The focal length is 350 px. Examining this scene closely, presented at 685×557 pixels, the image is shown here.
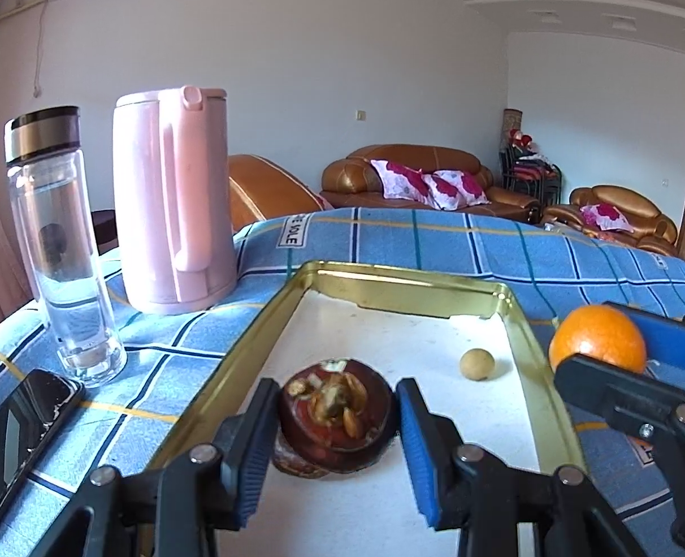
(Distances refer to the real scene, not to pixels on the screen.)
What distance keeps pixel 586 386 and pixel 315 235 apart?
1.212 ft

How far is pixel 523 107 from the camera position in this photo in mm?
3776

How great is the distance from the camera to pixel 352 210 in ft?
1.539

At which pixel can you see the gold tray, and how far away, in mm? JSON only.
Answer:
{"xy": [407, 289], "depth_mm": 323}

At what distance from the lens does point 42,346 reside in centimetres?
22.8

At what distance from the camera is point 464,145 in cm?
365.1

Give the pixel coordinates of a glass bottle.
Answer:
(59, 254)

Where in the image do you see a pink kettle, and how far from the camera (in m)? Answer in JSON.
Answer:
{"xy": [172, 200], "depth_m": 0.262}

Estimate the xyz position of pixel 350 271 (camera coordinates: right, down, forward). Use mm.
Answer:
(7, -7, 328)

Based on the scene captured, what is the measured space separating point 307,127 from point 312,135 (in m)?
0.080

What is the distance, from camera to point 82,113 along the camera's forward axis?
1.537 meters

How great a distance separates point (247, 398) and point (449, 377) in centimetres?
14.9

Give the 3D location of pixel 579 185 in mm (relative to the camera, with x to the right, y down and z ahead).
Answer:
(2899, -1187, 3419)

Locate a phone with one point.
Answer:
(14,446)

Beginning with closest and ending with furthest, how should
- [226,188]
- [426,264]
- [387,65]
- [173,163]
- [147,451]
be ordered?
1. [147,451]
2. [173,163]
3. [226,188]
4. [426,264]
5. [387,65]

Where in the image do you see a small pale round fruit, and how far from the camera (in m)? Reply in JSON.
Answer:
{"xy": [477, 364], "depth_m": 0.236}

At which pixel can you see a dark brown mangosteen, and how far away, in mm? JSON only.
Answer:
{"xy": [337, 416], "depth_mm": 98}

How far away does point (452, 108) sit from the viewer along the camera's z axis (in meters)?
3.374

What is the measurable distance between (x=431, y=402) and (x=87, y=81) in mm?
2481

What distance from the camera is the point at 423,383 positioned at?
24.1 centimetres

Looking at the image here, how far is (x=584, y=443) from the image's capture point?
178 millimetres

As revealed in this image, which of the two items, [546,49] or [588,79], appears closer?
[588,79]

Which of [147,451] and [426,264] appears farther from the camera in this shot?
[426,264]
